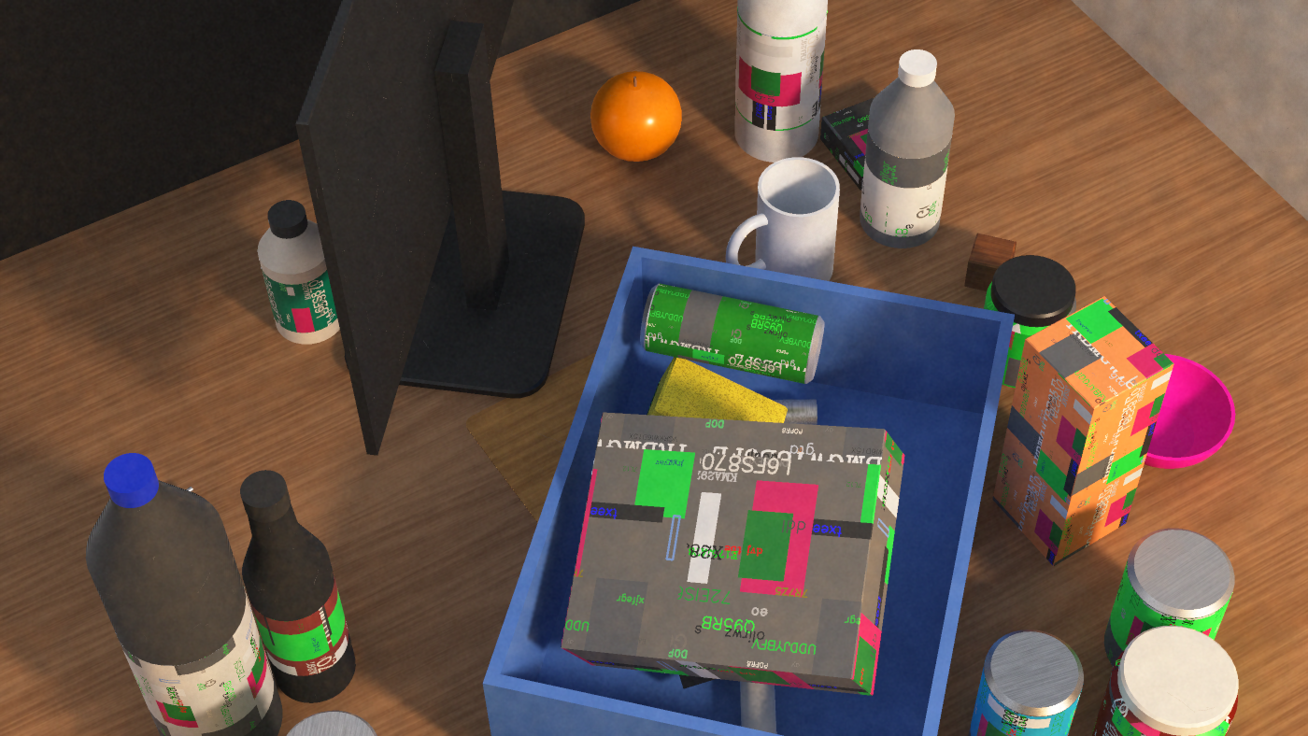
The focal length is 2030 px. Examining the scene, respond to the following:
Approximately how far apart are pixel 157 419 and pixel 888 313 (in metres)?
0.59

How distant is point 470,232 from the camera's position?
1.62 m

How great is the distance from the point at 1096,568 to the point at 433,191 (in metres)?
0.58

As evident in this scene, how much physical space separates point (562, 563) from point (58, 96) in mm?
583

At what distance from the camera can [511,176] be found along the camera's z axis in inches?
71.18

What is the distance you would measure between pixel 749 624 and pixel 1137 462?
0.34 meters

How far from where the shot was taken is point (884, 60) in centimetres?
189.3

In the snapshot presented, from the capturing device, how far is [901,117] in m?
1.64

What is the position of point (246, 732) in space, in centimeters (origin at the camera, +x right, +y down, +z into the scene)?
(-28.6, 25.5, 142.3)

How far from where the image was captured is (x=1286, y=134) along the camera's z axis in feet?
5.70

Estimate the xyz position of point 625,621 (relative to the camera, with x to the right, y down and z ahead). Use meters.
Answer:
(-0.019, 0.173, 1.387)

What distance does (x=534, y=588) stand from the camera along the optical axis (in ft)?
4.66

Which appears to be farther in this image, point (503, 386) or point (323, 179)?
point (503, 386)

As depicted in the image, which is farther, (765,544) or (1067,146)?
(1067,146)

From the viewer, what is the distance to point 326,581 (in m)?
1.39

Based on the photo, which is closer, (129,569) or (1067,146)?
(129,569)

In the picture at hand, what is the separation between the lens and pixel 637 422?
1.43 metres
